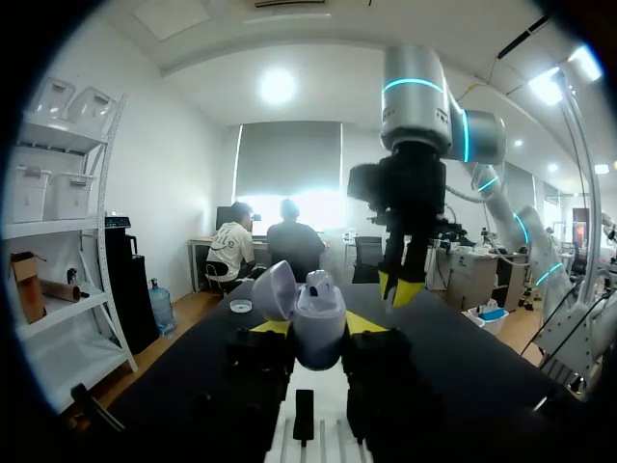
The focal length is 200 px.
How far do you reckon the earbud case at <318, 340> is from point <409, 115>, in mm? 226 millimeters
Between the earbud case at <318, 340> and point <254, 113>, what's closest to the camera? The earbud case at <318, 340>
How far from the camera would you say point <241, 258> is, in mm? 1708 millimeters
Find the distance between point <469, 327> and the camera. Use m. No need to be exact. 0.35 meters
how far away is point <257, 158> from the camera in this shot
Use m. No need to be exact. 2.79 meters
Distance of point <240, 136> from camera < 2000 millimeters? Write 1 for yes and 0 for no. 0
